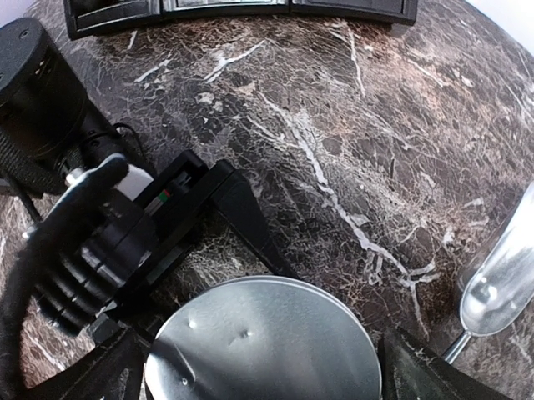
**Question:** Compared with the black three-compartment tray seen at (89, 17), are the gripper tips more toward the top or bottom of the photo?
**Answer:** Bottom

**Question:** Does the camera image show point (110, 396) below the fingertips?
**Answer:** Yes

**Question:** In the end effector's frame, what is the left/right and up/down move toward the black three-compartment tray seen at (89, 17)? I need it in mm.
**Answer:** 183 mm left, 167 mm up

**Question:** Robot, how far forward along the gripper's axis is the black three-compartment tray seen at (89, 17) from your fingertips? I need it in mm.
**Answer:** Approximately 225 mm

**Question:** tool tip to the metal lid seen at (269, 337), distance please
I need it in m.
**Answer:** Approximately 0.007 m

